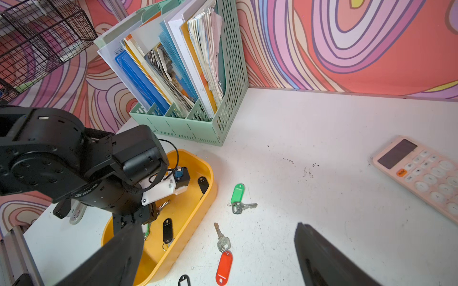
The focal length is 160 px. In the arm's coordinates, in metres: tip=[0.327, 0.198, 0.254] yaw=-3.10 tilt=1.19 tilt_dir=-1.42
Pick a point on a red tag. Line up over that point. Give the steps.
Red tag: pixel (225, 265)
Where the gripper would land: (258, 271)
Error right in the picture ≈ -0.060 m
Error up in the picture ≈ 0.008 m
Picture right, in the arm's axes = (cos(yaw), sin(yaw)) = (cos(-3.10), sin(-3.10)) = (-0.999, -0.042)
Picture up, in the arm's axes = (-sin(yaw), cos(yaw)) = (0.042, -0.999)
Move = error right × picture right + error up × picture up = -0.060 × (-0.999, -0.042) + 0.008 × (0.042, -0.999) = (0.060, -0.005) m
Goal = tip + move = (0.327, 0.198) + (0.060, -0.005) = (0.387, 0.193) m
Length of the move = √(0.060² + (-0.005)²) = 0.060 m
Lined up to begin with (within 0.02 m)? 0.060 ≥ 0.02, so no
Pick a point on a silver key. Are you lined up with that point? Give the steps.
Silver key: pixel (239, 206)
Where the gripper would land: (258, 271)
Error right in the picture ≈ -0.027 m
Error up in the picture ≈ 0.104 m
Picture right, in the arm's axes = (cos(yaw), sin(yaw)) = (cos(-3.10), sin(-3.10)) = (-0.999, -0.042)
Picture up, in the arm's axes = (-sin(yaw), cos(yaw)) = (0.042, -0.999)
Move = error right × picture right + error up × picture up = -0.027 × (-0.999, -0.042) + 0.104 × (0.042, -0.999) = (0.031, -0.103) m
Goal = tip + move = (0.327, 0.198) + (0.031, -0.103) = (0.358, 0.095) m
Length of the move = √(0.031² + (-0.103)²) = 0.108 m
Lined up (within 0.02 m)? 0.108 ≥ 0.02, so no
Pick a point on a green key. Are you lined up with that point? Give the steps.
Green key: pixel (239, 190)
Where the gripper would land: (258, 271)
Error right in the picture ≈ -0.024 m
Error up in the picture ≈ 0.138 m
Picture right, in the arm's axes = (cos(yaw), sin(yaw)) = (cos(-3.10), sin(-3.10)) = (-0.999, -0.042)
Picture up, in the arm's axes = (-sin(yaw), cos(yaw)) = (0.042, -0.999)
Move = error right × picture right + error up × picture up = -0.024 × (-0.999, -0.042) + 0.138 × (0.042, -0.999) = (0.030, -0.137) m
Goal = tip + move = (0.327, 0.198) + (0.030, -0.137) = (0.357, 0.061) m
Length of the move = √(0.030² + (-0.137)²) = 0.140 m
Lined up (within 0.02 m)? 0.140 ≥ 0.02, so no
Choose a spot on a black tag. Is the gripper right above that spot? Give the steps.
Black tag: pixel (167, 229)
Where the gripper would land: (258, 271)
Error right in the picture ≈ -0.190 m
Error up in the picture ≈ 0.071 m
Picture right, in the arm's axes = (cos(yaw), sin(yaw)) = (cos(-3.10), sin(-3.10)) = (-0.999, -0.042)
Picture up, in the arm's axes = (-sin(yaw), cos(yaw)) = (0.042, -0.999)
Move = error right × picture right + error up × picture up = -0.190 × (-0.999, -0.042) + 0.071 × (0.042, -0.999) = (0.193, -0.063) m
Goal = tip + move = (0.327, 0.198) + (0.193, -0.063) = (0.520, 0.135) m
Length of the move = √(0.193² + (-0.063)²) = 0.203 m
Lined up (within 0.02 m)? 0.203 ≥ 0.02, so no
